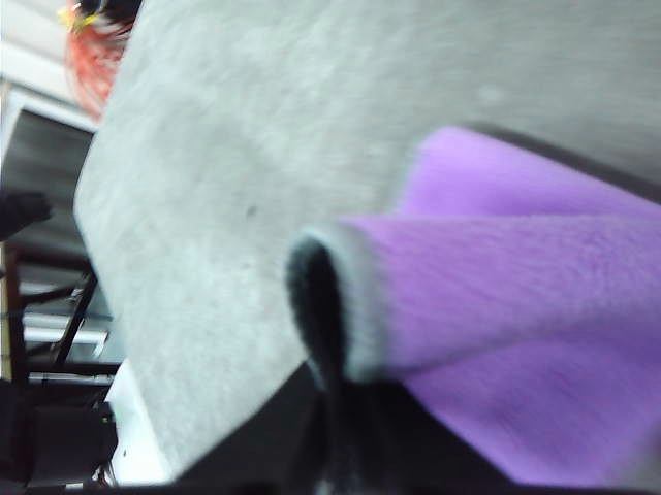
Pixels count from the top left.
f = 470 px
[request] Depth comparison between the cloth at (517, 300) and the spot at pixel (640, 432): which is farther?
[reply] The spot at pixel (640, 432).
[request] What distance separates the spot at pixel (593, 364) from the spot at pixel (514, 182) in cm?
[reply] 6.4cm.
[request] Depth reading at the spot at pixel (75, 441) in cm?
[reply] 38.6cm.
